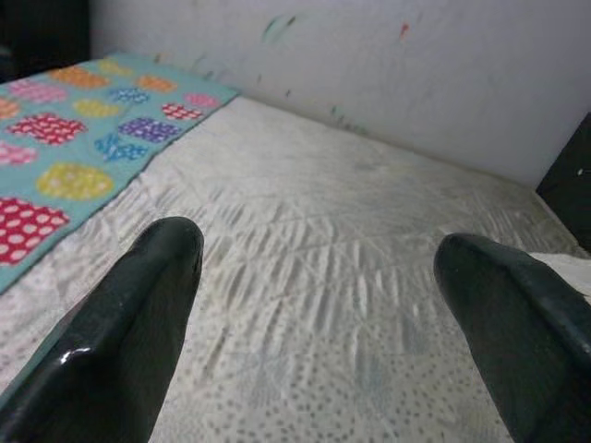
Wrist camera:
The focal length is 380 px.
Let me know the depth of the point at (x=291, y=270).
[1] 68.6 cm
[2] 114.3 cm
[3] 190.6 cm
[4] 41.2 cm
1
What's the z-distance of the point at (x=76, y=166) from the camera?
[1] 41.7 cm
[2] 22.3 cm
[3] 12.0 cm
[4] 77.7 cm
4
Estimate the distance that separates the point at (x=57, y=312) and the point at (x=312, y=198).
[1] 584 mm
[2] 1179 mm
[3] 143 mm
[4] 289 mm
1
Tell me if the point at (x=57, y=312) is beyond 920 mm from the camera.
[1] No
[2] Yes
1
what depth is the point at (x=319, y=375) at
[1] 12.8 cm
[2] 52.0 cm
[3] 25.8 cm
2
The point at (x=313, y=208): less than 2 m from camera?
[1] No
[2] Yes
2
